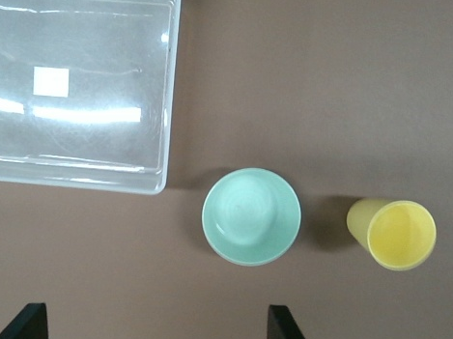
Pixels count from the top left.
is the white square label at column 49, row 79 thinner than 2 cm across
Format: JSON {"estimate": false}
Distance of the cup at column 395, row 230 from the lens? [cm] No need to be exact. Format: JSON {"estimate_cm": 46}
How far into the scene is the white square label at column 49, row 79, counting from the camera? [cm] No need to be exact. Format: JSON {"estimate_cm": 48}
